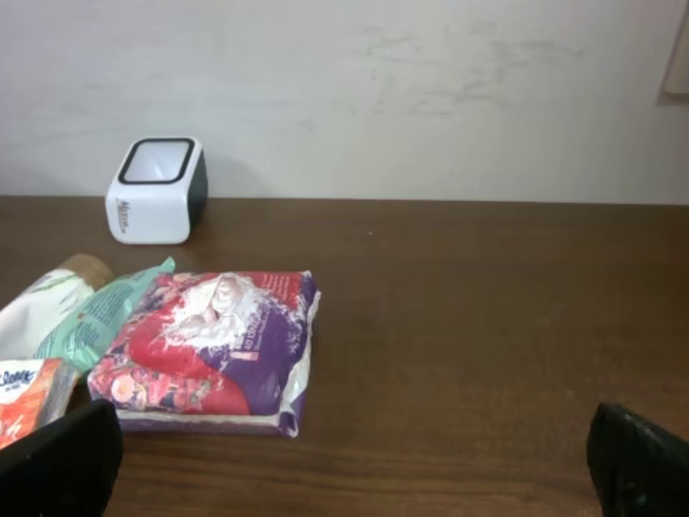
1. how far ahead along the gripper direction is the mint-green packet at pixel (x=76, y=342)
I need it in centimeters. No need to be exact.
18 cm
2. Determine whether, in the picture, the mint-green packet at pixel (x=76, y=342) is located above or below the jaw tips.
above
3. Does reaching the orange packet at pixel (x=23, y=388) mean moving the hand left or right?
left
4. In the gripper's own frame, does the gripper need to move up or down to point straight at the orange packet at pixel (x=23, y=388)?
down
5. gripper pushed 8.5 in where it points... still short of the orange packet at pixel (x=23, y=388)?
no
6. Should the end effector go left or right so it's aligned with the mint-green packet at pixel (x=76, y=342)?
left
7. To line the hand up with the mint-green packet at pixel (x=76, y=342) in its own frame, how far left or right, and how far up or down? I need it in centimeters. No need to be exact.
left by 18 cm / down by 11 cm
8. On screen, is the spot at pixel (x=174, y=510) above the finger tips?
no
